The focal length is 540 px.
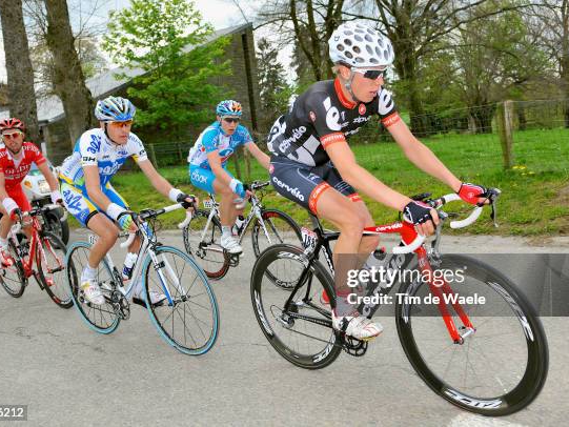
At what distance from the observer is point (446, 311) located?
122 inches

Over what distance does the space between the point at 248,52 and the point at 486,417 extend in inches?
1419

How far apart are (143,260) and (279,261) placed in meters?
1.20

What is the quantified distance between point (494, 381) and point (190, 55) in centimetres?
2718

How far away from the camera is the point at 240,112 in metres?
6.26

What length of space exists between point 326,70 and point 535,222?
2512 centimetres

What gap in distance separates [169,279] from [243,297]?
156cm

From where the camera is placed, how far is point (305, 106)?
3.54 m

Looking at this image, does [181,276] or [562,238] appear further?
[562,238]

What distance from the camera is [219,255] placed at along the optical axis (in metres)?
6.58

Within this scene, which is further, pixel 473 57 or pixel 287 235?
pixel 473 57

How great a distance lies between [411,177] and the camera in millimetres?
11211

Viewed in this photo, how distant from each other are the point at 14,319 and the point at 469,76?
3753cm

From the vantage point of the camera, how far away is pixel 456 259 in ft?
9.44

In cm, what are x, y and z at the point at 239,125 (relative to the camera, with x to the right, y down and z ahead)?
(-56, -108, 668)

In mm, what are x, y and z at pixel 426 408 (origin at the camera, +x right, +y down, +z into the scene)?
(822, 1130, 3159)

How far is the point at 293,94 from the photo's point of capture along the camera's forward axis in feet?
126

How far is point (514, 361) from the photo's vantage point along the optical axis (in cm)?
281

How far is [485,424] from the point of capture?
2.94m

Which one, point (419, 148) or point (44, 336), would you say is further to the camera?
point (44, 336)

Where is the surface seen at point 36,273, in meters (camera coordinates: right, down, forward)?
(-2.82, 0.69, 6.12)

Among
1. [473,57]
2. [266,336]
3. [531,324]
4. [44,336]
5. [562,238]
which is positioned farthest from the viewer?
[473,57]

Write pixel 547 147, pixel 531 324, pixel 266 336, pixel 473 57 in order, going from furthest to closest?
pixel 473 57 > pixel 547 147 > pixel 266 336 > pixel 531 324
